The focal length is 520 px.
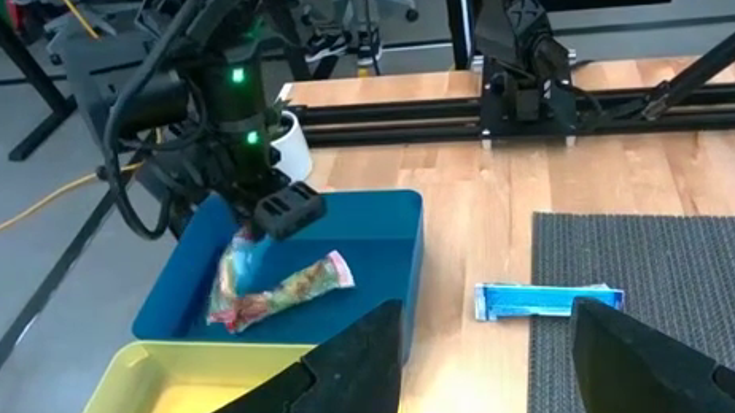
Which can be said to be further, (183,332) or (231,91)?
(183,332)

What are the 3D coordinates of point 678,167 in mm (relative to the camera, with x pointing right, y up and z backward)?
(376, 48, -584)

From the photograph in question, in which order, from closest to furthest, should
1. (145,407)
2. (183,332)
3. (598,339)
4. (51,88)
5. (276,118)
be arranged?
(598,339) < (276,118) < (145,407) < (183,332) < (51,88)

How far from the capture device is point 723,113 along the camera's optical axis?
0.62 metres

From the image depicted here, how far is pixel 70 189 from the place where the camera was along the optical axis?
242.5 cm

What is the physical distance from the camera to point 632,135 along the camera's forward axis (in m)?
0.65

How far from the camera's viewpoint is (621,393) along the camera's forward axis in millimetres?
76

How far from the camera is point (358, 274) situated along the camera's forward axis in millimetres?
570

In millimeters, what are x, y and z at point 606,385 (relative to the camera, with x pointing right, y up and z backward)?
(41, -30, -82)

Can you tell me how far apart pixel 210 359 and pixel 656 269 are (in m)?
0.44

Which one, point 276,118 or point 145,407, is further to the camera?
point 145,407

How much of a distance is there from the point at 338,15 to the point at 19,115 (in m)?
1.82

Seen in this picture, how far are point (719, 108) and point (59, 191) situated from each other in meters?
2.55

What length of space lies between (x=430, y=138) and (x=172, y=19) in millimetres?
402

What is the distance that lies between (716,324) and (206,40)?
48.6cm

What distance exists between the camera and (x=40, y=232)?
2247 millimetres

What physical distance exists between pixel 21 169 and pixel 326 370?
3.04 metres

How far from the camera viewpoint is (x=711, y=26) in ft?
7.65

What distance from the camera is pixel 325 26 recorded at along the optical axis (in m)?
2.80

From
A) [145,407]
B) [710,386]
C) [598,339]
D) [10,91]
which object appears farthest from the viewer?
[10,91]

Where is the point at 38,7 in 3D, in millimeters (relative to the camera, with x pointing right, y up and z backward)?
(-2044, 1247, -3539)

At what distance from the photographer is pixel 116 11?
142.67 inches

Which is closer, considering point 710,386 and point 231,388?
point 710,386
